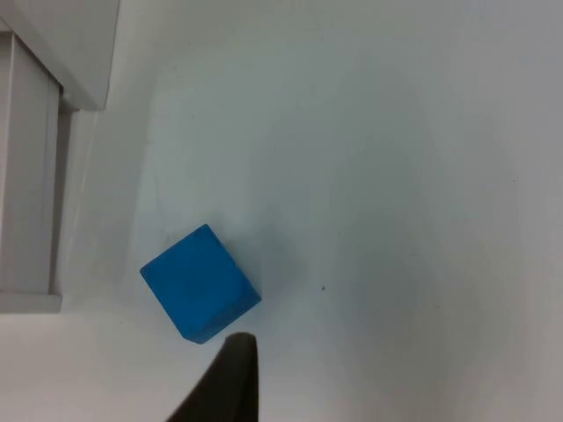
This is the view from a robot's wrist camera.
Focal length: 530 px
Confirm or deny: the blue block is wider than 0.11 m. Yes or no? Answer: No
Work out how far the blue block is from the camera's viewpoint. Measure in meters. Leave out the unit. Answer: 0.307
